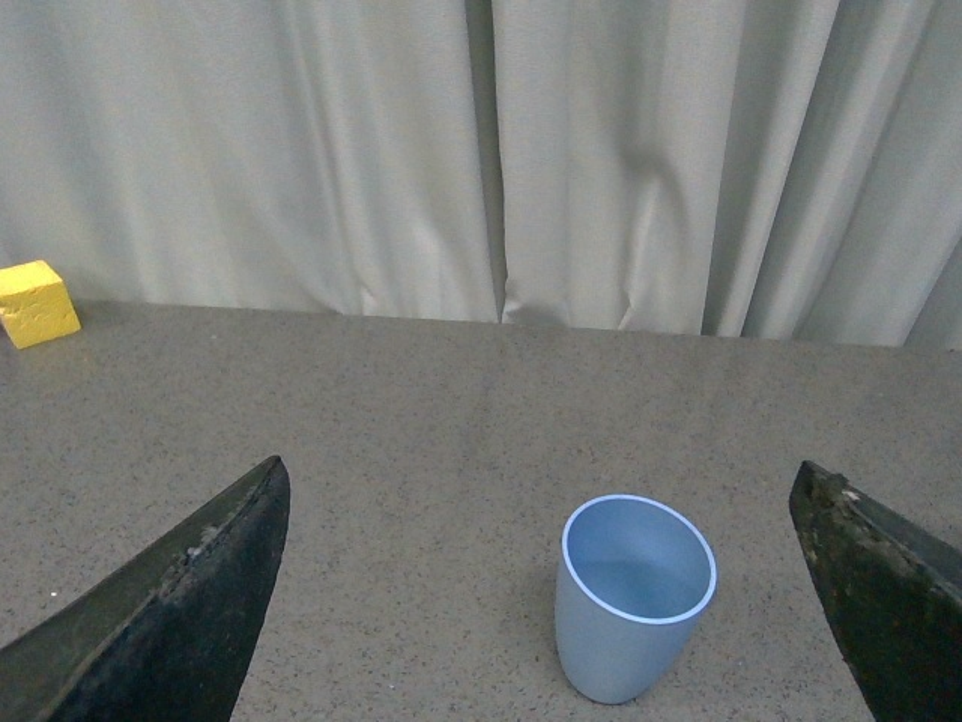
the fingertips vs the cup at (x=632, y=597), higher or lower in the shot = higher
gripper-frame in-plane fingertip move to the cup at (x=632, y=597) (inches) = 3 right, then 9 down
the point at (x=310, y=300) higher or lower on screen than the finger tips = higher
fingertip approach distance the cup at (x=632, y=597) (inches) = 7
